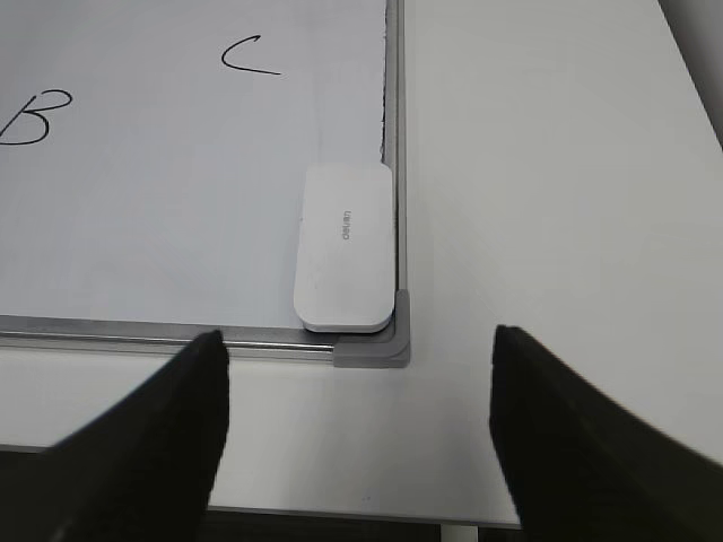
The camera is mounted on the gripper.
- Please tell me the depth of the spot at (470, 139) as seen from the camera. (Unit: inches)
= 17.6
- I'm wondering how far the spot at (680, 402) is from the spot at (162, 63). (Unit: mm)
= 469
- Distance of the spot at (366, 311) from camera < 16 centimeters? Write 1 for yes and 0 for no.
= 0
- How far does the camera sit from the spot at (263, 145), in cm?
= 43.4
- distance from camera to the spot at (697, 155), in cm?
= 43.9
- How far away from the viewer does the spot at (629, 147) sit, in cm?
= 44.3
